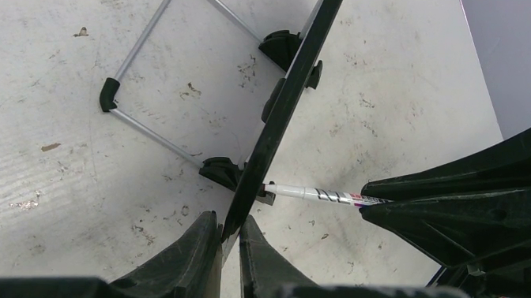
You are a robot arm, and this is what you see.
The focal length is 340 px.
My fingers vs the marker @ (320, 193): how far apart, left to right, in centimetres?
right 6.4 centimetres

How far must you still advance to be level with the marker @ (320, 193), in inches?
2.9 inches

